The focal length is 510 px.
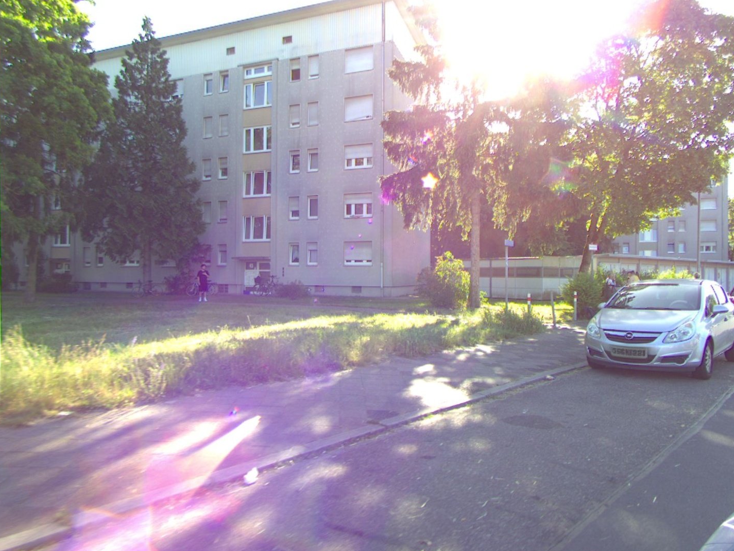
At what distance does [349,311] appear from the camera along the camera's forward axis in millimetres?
18656

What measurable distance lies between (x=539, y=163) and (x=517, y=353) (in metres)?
10.3

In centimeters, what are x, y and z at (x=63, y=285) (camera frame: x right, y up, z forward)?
(-1894, -61, 3055)

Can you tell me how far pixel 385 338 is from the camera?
9.82 meters

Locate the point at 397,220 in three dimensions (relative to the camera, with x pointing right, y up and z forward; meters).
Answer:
(1.68, 2.96, 28.97)

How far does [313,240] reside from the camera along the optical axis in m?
29.8

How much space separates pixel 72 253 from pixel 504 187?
31.1m

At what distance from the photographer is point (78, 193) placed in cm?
2337

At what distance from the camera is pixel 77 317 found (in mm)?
15601

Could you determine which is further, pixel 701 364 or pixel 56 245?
pixel 56 245

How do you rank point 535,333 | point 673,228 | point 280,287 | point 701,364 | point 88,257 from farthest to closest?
point 673,228
point 88,257
point 280,287
point 535,333
point 701,364

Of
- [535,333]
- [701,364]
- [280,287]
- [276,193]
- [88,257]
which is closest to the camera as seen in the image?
[701,364]

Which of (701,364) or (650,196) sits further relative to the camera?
(650,196)

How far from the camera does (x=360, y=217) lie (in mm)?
28692

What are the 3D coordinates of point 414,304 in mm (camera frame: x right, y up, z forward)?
(1886, -1152, 20945)

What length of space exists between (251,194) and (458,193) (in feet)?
51.4

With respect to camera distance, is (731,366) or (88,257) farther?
(88,257)

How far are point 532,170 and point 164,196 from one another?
59.9 feet

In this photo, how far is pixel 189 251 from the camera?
1111 inches

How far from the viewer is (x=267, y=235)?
34.2m

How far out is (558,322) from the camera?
15573 millimetres

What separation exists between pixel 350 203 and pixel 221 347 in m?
24.3

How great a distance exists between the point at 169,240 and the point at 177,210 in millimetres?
1622
